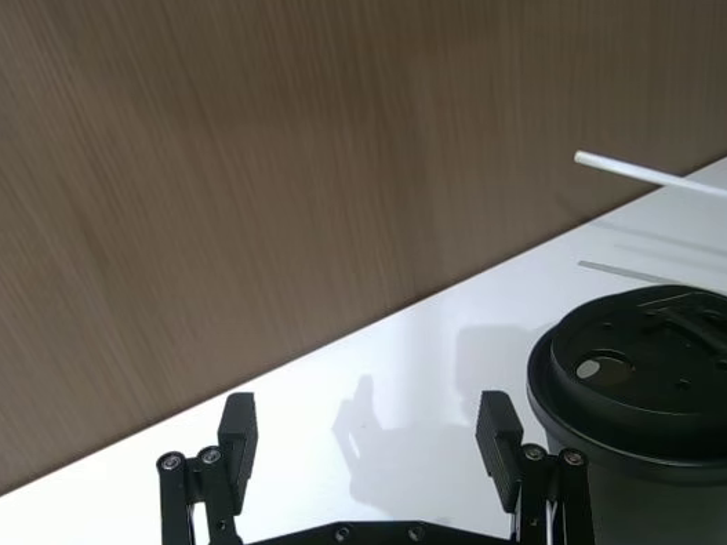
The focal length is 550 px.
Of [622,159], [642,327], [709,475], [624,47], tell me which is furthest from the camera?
[622,159]

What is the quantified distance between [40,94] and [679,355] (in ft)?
1.05

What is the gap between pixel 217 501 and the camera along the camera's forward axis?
0.14 m

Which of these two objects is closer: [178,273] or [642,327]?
[642,327]

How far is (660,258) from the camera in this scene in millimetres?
438

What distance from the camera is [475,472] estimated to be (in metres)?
0.29

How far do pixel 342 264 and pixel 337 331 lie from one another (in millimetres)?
57

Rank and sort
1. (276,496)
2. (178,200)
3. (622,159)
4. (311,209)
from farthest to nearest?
(622,159)
(311,209)
(178,200)
(276,496)

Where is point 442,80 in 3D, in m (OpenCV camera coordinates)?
(0.056, -0.137, 0.397)

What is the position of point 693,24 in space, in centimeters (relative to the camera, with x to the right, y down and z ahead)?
(29.2, -22.0, 49.6)

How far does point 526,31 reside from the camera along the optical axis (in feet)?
1.36

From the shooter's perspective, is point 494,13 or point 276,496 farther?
point 494,13

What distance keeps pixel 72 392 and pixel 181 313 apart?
86 mm

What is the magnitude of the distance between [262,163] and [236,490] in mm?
249

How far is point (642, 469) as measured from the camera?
169mm

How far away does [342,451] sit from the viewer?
32.3 centimetres

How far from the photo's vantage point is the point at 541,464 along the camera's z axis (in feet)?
0.48

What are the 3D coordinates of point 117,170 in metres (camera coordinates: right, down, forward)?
(-0.143, -0.059, 0.314)

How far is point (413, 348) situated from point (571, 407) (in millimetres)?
218

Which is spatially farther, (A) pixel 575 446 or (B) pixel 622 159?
(B) pixel 622 159

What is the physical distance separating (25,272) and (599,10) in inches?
17.92

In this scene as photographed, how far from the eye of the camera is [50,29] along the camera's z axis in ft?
0.91

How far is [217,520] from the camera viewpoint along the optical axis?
13.3cm
